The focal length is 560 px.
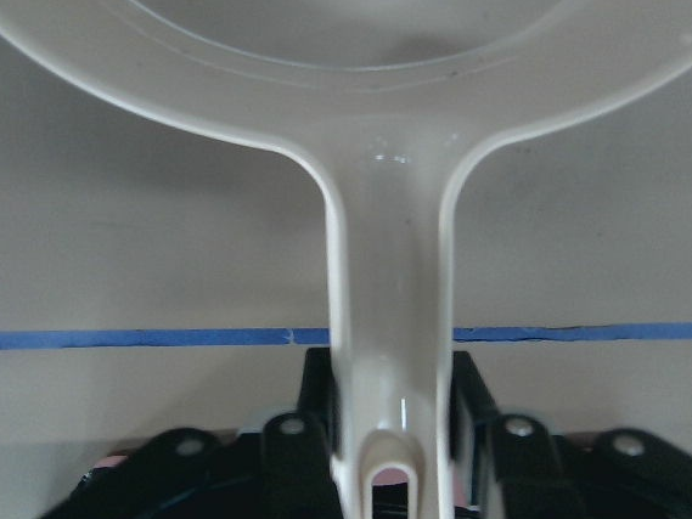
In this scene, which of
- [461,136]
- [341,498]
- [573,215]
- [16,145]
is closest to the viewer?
[341,498]

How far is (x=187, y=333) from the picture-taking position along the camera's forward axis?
24.0 cm

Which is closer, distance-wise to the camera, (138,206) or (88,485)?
(88,485)

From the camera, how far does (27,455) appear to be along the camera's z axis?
25.8 centimetres

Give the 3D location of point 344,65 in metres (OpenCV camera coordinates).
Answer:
(0.000, -0.066, 0.191)

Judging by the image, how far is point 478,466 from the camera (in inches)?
4.59

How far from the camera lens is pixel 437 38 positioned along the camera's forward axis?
0.623 ft

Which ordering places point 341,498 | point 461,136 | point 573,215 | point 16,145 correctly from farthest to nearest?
point 573,215 > point 16,145 > point 461,136 > point 341,498

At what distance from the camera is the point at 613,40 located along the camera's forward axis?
0.505 feet

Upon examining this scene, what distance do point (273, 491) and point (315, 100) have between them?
106mm

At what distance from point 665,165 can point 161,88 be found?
0.199m

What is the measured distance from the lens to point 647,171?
0.758 ft

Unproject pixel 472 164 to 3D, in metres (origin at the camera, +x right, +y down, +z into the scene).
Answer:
(0.031, -0.024, 0.140)

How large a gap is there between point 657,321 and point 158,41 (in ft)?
0.804

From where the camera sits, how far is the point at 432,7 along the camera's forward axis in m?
0.186

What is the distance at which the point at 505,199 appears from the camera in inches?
9.01

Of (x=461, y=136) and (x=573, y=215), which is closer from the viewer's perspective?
(x=461, y=136)

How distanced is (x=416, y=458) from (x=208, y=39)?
142 mm

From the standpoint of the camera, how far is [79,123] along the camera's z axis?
0.645 feet

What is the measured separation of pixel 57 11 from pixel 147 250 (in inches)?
3.97

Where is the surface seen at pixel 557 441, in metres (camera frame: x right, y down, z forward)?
(0.041, 0.035, 0.108)

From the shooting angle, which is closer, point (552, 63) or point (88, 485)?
point (88, 485)
